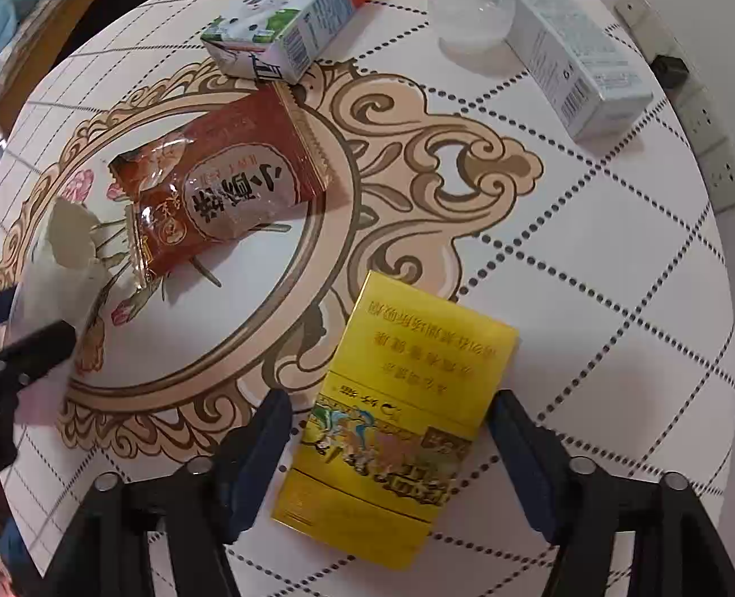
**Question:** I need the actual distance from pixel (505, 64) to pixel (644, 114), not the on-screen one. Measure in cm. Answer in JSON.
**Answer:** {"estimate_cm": 8.2}

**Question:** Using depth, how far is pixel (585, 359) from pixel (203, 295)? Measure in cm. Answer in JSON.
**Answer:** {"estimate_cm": 15.7}

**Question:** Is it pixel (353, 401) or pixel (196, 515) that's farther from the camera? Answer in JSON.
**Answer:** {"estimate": "pixel (353, 401)"}

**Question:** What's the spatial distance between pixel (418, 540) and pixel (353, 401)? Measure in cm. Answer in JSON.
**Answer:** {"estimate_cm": 5.5}

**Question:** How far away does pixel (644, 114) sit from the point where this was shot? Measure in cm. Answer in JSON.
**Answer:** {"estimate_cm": 12.3}

